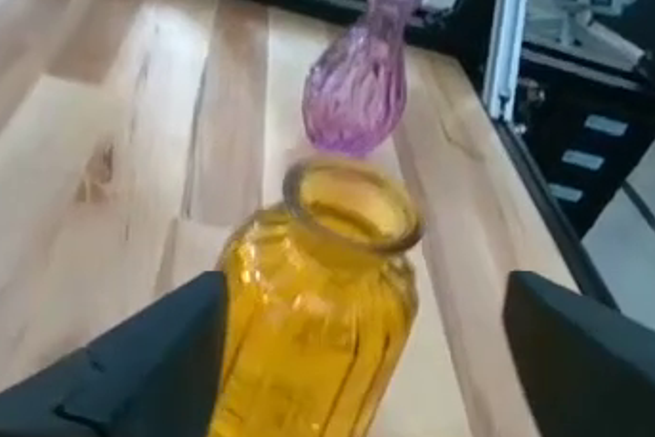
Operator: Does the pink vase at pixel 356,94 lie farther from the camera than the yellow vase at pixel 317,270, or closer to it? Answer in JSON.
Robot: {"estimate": "farther"}
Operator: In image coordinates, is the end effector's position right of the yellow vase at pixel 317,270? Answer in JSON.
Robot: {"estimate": true}
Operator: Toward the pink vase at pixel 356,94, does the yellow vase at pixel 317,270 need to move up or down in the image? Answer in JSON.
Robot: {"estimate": "up"}
